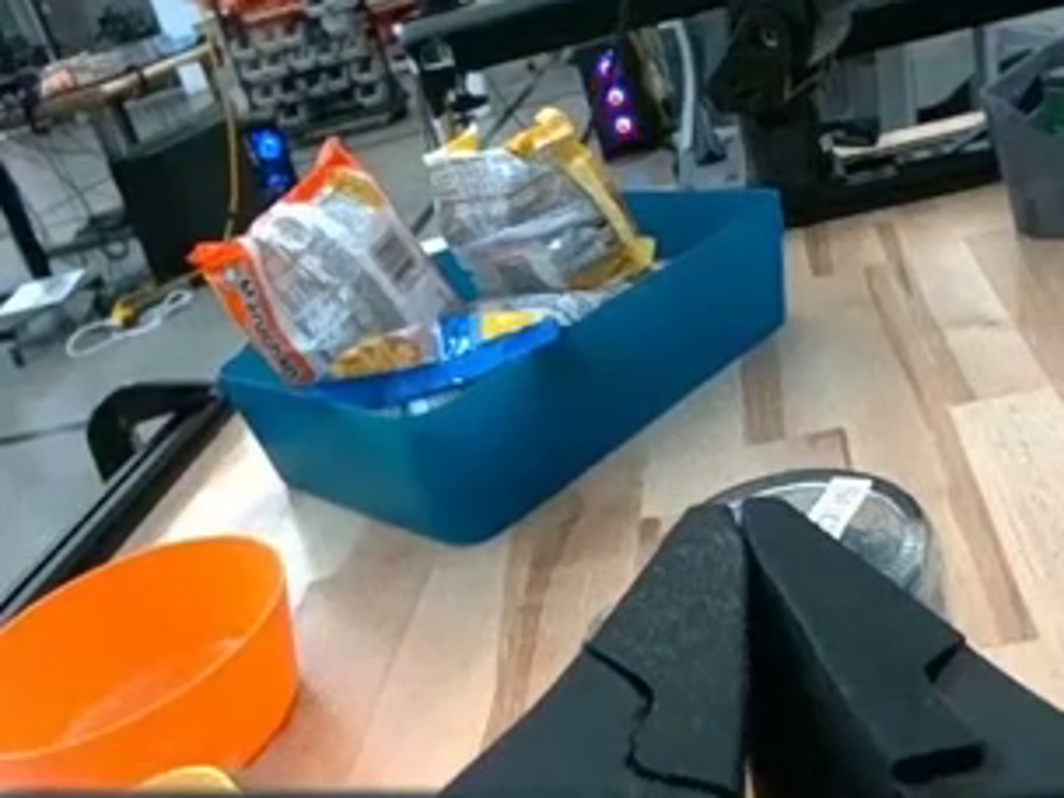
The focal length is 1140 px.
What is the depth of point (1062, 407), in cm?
45.4
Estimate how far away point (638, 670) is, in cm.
7.0
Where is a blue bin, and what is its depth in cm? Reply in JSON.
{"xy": [456, 467], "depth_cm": 46.5}
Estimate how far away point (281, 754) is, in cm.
38.3
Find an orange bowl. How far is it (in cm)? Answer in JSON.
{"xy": [92, 694], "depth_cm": 42.7}
